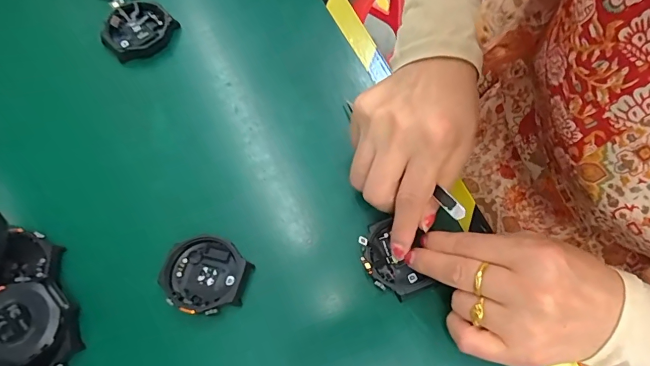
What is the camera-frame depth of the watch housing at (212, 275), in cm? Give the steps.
Opposite edges: (159, 275), (250, 275)
Physical size across the line of sight ≈ 5.9 cm
Size in the image = 250 - 159 = 91 px
Focal length ≈ 390 px
Distance = focal length * physical size / size in the image = 390 * 5.9 / 91 = 25.3 cm
